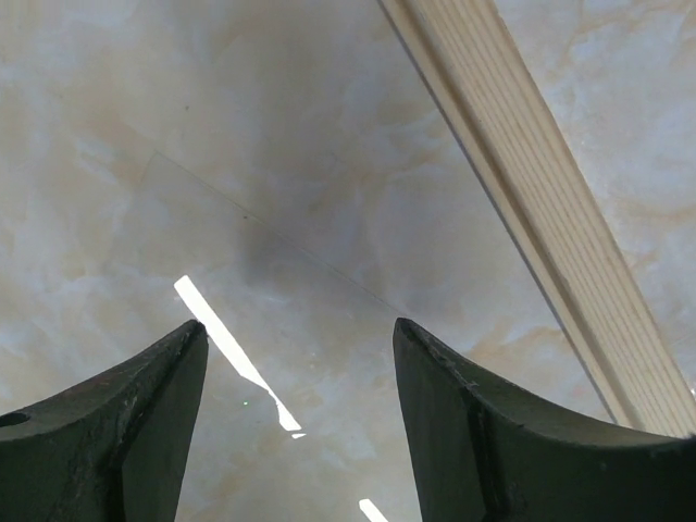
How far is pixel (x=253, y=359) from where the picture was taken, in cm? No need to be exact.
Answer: 17
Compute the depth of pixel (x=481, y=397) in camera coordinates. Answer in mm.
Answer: 88
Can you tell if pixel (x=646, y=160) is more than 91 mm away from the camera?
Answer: yes
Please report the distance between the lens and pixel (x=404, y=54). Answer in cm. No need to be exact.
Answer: 13
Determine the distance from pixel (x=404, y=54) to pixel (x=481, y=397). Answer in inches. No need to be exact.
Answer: 4
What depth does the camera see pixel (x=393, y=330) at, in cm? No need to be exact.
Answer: 16
